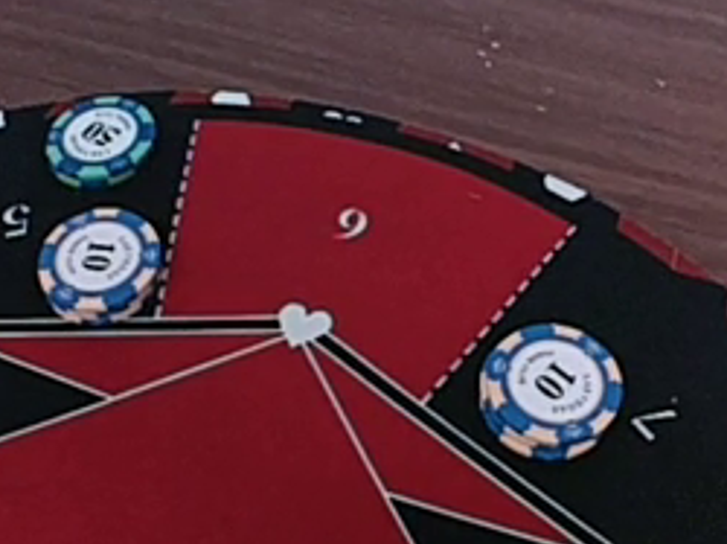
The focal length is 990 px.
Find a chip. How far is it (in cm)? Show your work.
Location: (551, 385)
Endpoints: (500, 342), (597, 439)
Span in pixels = sqrt((597 - 500)^2 + (439 - 342)^2) = 137 px
True span ≈ 4.1 cm
Depth = focal length * true span / span in pixels = 990 * 4.1 / 137 = 29.6 cm
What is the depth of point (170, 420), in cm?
27.5
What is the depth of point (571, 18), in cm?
41.2
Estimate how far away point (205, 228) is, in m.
0.319
